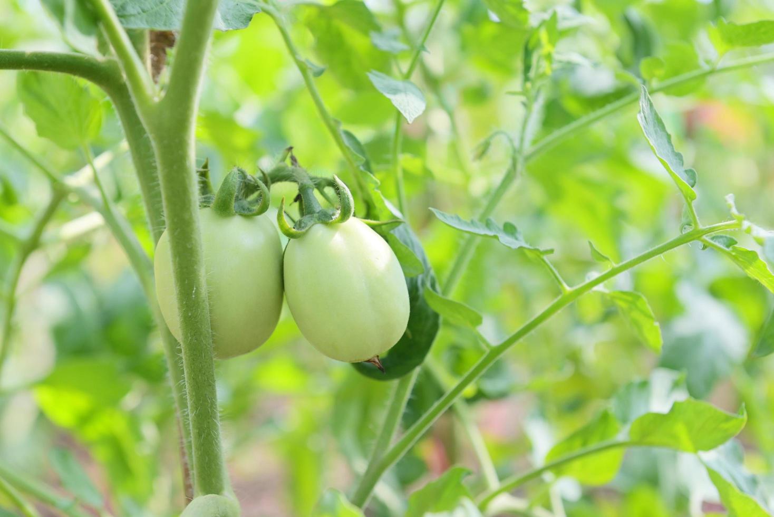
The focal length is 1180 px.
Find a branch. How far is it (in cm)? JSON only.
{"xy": [507, 344], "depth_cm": 51.5}
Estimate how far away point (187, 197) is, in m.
0.438
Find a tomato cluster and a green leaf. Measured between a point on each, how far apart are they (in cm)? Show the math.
Tomato cluster: pixel (307, 271), depth ≈ 45.6 cm
Green leaf: pixel (688, 427), depth ≈ 54.4 cm
Difference in the image plane ≈ 18.4 cm
Depth difference = 54.4 - 45.6 = 8.8 cm
Total distance = √(difference in the image plane² + depth difference²) = √(18.4² + 8.8²) = 20.4 cm
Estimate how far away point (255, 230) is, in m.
0.464
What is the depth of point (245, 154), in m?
0.719
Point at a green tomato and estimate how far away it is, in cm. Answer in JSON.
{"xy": [231, 281], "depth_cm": 45.3}
